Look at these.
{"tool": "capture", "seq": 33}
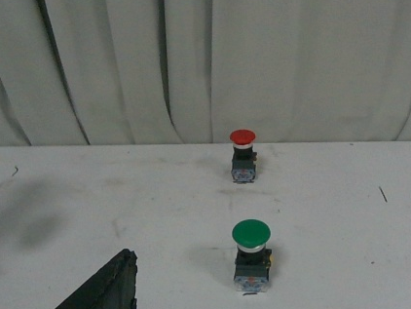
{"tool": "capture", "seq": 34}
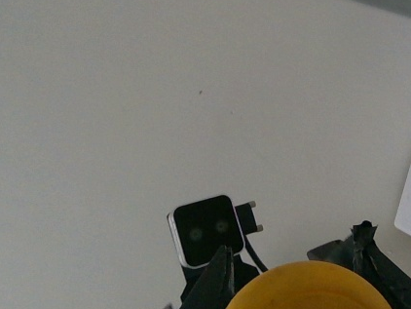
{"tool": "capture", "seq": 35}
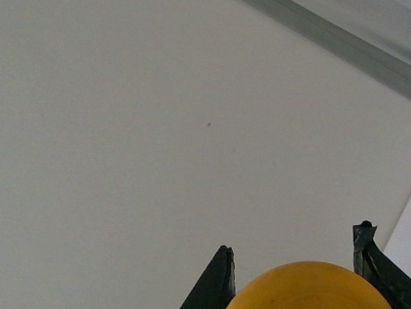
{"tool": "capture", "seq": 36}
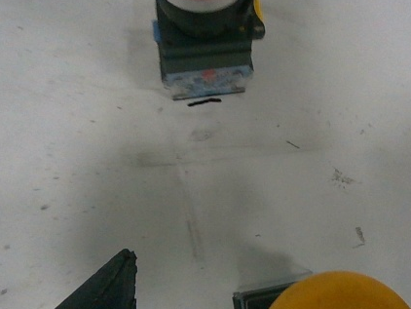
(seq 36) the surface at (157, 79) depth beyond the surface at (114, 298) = 0.087 m
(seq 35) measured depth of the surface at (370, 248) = 0.088 m
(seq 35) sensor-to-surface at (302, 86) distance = 0.753 m
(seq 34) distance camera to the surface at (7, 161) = 0.787 m
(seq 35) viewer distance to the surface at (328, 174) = 0.753 m
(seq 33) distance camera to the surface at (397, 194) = 0.536 m
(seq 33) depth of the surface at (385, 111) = 0.631 m
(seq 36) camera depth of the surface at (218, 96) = 0.172 m
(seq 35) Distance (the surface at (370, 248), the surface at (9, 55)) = 0.824 m
